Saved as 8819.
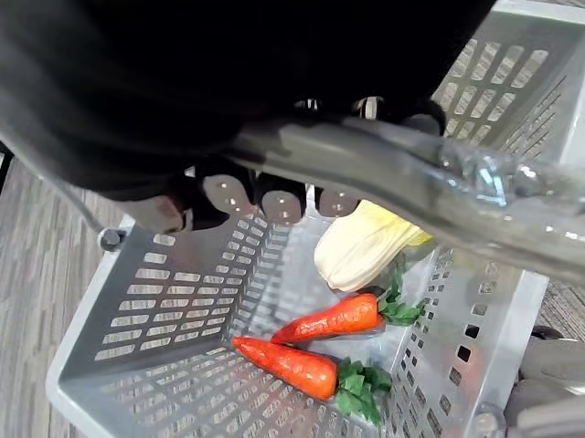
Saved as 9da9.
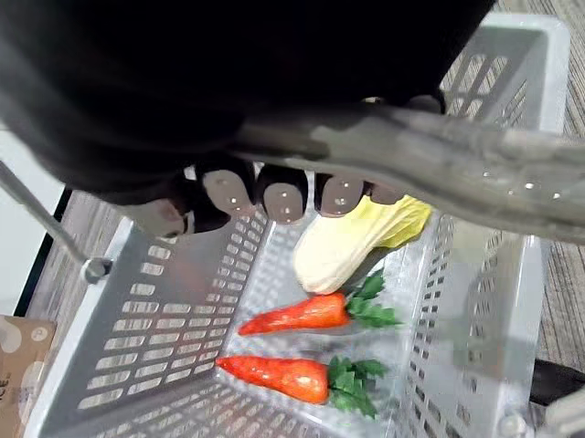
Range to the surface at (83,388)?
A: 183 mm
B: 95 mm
A
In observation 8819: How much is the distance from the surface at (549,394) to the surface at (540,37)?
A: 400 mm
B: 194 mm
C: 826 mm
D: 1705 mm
B
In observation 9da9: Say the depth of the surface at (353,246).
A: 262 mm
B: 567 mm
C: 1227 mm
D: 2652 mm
A
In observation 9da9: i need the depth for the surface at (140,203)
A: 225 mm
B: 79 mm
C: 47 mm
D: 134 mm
B
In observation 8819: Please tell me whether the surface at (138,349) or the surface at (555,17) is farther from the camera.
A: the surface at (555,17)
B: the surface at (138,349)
B
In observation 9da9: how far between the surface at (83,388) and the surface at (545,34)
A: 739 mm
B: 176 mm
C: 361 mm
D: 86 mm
C
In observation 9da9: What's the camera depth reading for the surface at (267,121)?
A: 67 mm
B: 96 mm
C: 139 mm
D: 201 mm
A
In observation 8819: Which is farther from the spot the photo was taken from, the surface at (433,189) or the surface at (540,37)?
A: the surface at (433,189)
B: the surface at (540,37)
B
